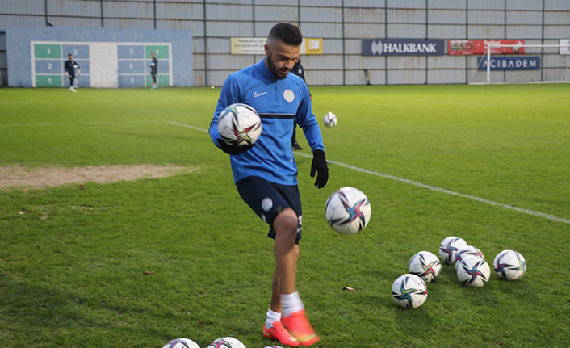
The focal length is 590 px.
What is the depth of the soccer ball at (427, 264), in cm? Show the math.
Edge pixels: (411, 257), (439, 274)
Physical size ≈ 25.9 cm
Size in the image = √((439 - 411)² + (274 - 257)²) = 33 px
Distance from the camera = focal length × physical size / size in the image = 590 × 25.9 / 33 = 463.1 cm
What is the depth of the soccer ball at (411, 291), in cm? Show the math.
Edge pixels: (391, 291), (427, 291)
Physical size ≈ 25.4 cm
Size in the image = 427 - 391 = 36 px
Distance from the camera = focal length × physical size / size in the image = 590 × 25.4 / 36 = 416.3 cm
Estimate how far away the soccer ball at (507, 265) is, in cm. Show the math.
Edge pixels: (493, 265), (526, 265)
Physical size ≈ 26.5 cm
Size in the image = 526 - 493 = 33 px
Distance from the camera = focal length × physical size / size in the image = 590 × 26.5 / 33 = 473.8 cm
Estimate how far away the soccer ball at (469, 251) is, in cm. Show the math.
Edge pixels: (453, 265), (484, 255)
Physical size ≈ 25.2 cm
Size in the image = √((484 - 453)² + (265 - 255)²) = 33 px
Distance from the camera = focal length × physical size / size in the image = 590 × 25.2 / 33 = 450.5 cm
